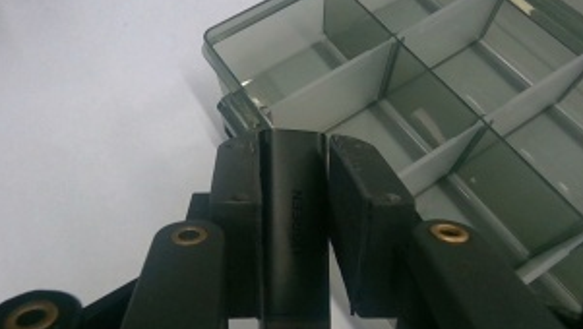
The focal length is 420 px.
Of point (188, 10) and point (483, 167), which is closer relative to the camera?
point (483, 167)

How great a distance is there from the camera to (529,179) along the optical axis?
0.493 ft

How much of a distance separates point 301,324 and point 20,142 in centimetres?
18.6

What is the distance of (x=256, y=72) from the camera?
21.8cm

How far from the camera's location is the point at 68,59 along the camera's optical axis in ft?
0.747

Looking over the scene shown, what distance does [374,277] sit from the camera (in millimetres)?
80

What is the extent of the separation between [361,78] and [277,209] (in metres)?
0.101

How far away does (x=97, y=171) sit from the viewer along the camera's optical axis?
0.195 meters

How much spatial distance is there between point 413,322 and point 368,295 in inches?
0.46

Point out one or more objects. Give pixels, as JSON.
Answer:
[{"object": "box", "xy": [473, 93]}]

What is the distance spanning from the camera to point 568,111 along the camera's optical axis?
203 mm

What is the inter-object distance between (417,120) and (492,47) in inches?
2.59

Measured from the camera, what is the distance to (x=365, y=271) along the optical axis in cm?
8.0

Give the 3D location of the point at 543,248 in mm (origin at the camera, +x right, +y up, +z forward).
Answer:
(96, -32, 165)

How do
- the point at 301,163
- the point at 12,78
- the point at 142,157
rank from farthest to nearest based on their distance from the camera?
the point at 12,78, the point at 142,157, the point at 301,163

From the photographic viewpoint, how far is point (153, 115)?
0.686ft

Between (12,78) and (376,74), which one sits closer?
(376,74)

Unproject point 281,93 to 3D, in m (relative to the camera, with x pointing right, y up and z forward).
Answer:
(-0.005, 0.035, 0.213)
